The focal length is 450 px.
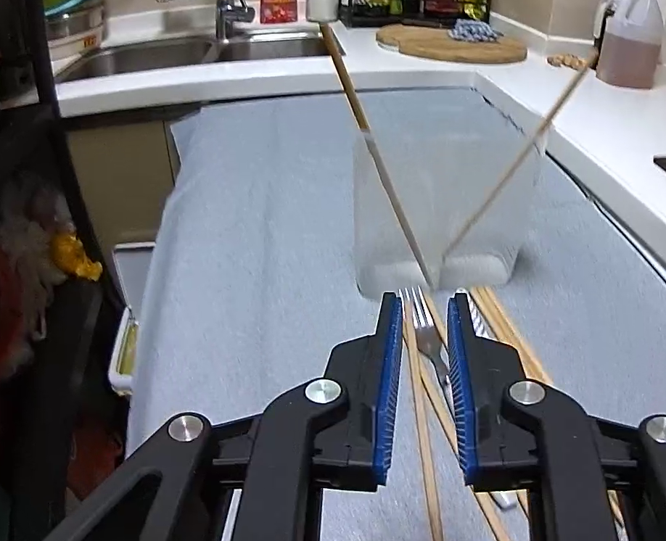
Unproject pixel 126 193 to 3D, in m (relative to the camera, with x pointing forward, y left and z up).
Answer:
(0.822, 0.422, 0.135)

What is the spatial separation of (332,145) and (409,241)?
30.2 centimetres

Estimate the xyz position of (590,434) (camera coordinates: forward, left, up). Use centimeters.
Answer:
(6.2, -4.1, -3.0)

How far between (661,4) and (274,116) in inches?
33.86

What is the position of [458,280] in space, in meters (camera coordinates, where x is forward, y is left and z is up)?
(0.378, -0.109, -0.010)

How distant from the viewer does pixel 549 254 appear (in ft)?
1.35

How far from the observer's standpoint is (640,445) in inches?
2.30

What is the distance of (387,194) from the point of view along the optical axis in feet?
1.02

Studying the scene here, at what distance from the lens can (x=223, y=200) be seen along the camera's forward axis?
50.3 cm

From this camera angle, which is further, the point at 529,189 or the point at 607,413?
the point at 529,189

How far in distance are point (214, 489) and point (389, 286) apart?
313mm

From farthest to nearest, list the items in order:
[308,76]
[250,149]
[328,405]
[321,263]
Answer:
1. [308,76]
2. [250,149]
3. [321,263]
4. [328,405]

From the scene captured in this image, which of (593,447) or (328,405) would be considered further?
(328,405)

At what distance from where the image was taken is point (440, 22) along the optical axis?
3.293ft

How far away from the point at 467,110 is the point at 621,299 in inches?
17.60

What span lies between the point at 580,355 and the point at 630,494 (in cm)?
30.0

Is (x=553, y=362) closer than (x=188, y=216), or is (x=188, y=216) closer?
(x=553, y=362)

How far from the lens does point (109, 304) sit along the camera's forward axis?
901 millimetres

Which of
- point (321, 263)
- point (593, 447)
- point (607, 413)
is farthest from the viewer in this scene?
point (321, 263)

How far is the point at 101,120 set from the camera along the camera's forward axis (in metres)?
0.72

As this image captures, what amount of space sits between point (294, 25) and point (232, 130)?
63.0cm

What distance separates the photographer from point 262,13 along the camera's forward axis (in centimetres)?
106.8

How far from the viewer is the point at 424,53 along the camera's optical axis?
2.596ft
